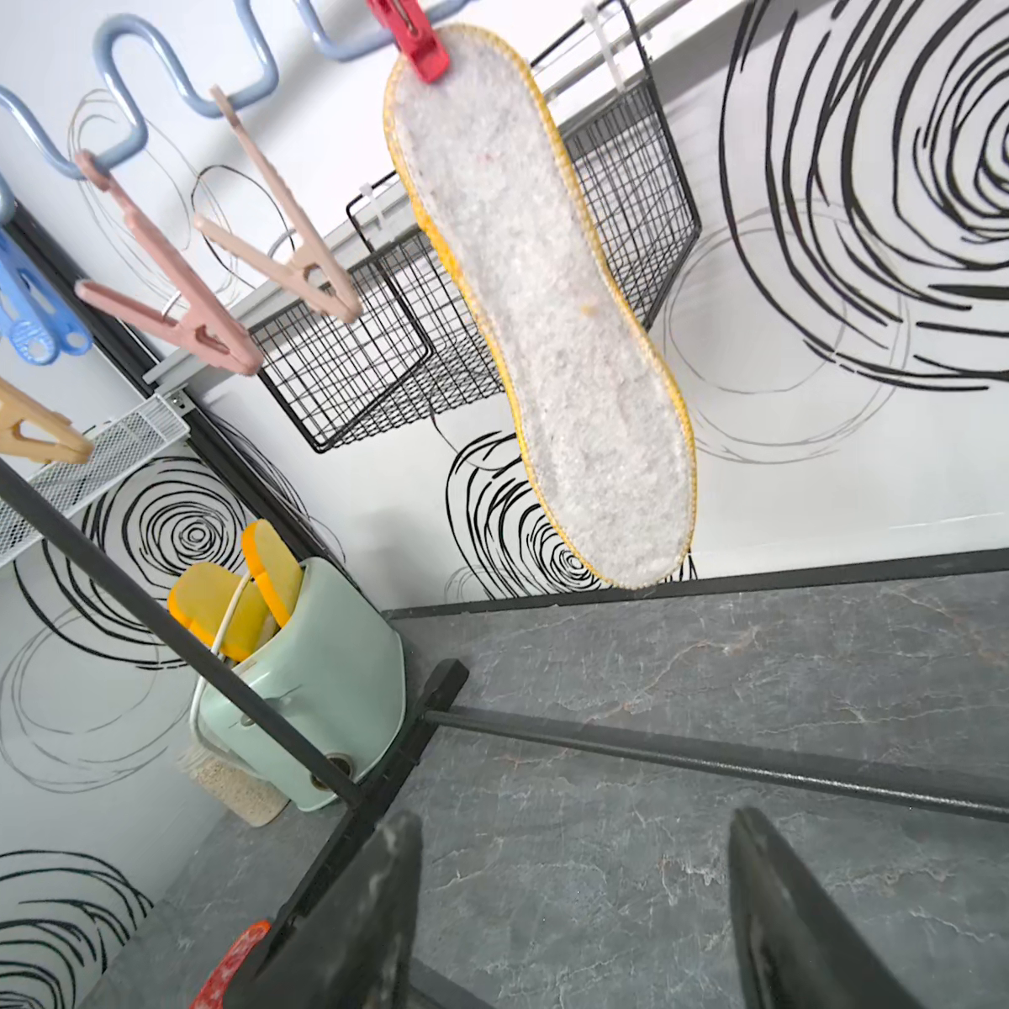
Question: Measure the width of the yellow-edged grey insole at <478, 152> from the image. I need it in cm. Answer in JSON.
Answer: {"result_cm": 5.7}

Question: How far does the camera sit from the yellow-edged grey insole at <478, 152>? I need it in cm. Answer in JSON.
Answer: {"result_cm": 21.0}

